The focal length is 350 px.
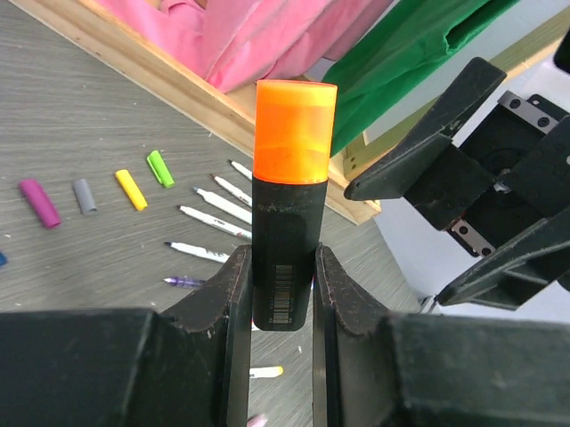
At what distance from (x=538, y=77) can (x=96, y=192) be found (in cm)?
65.7

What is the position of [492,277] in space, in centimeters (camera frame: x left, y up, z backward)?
(-10.3, -3.1, -17.2)

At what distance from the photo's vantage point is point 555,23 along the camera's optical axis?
0.484 metres

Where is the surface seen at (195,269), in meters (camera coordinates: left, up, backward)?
(0.092, -0.056, -0.359)

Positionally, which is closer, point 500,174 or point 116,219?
point 500,174

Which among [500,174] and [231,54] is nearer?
[500,174]

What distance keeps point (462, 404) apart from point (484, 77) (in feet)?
0.759

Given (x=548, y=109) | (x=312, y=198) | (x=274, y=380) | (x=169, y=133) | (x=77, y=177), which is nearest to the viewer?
(x=312, y=198)

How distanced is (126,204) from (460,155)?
0.292 metres

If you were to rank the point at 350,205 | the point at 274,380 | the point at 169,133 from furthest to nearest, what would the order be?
the point at 350,205, the point at 169,133, the point at 274,380

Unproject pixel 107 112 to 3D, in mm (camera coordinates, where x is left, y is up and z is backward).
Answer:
(189, 109, -368)

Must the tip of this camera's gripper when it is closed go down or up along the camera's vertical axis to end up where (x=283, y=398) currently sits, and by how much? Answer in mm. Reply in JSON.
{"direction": "down", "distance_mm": 176}

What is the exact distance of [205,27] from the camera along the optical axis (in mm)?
435

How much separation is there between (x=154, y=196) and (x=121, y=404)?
1.158 feet

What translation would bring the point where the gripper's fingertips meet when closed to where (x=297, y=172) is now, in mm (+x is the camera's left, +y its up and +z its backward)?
(-6, 31, 32)

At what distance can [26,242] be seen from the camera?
0.864 feet

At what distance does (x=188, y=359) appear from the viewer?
0.162 ft

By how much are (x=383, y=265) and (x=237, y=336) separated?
59.4 cm

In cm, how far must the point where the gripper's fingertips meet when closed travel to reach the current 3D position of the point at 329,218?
44.2

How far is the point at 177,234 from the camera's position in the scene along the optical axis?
14.27 inches

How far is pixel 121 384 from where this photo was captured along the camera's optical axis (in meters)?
0.034

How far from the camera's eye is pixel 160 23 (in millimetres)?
441

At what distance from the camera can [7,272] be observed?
0.248m

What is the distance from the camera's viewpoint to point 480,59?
21.3 cm

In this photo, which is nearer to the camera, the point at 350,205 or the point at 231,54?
the point at 231,54

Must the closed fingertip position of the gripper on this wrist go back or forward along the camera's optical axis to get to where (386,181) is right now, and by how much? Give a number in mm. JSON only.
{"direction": "forward", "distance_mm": 67}

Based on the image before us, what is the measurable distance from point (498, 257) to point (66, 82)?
15.89 inches
